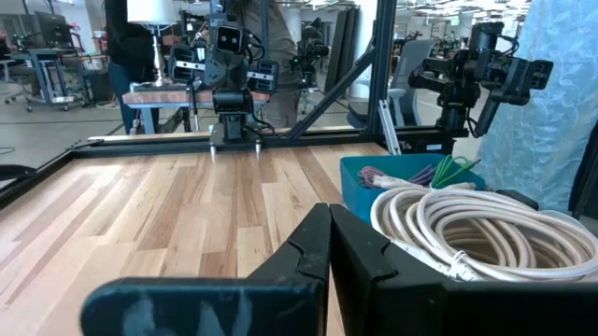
Is the spot at pixel 345,176 set back farther from the camera than the spot at pixel 305,179? no
Measured from the camera, is the spot at pixel 461,278 farther than the spot at pixel 585,207? no
Depth reading at the spot at pixel 298,58, in cm? Just the number. 191.6
depth check: the spot at pixel 33,78 vs the spot at pixel 39,239, which is farther spot at pixel 33,78
Straight-line distance, the spot at pixel 345,176 to the spot at pixel 305,179, in cm? Just the number. 12.5
